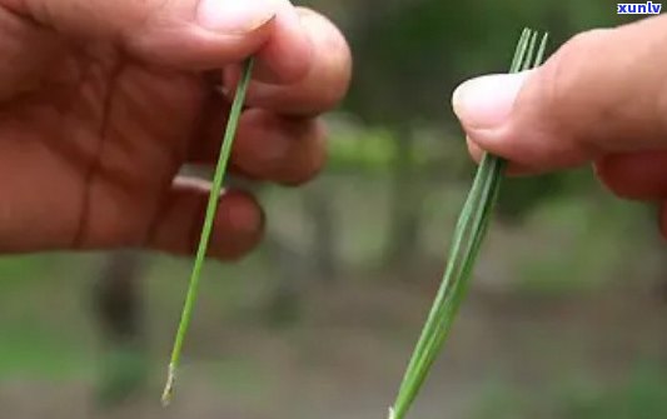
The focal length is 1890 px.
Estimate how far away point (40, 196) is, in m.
0.49
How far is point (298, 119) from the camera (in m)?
0.48
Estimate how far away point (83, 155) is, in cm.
49.4
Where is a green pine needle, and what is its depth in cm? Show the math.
Position in the image: (207, 229)
Edges: (164, 404), (249, 59)
Apparent size = sqrt((249 - 164)^2 + (404 - 59)^2) = 355 px
Actual size ≈ 6.8 cm
Depth = focal length * actual size / apparent size = 1890 * 6.8 / 355 = 36.2 cm
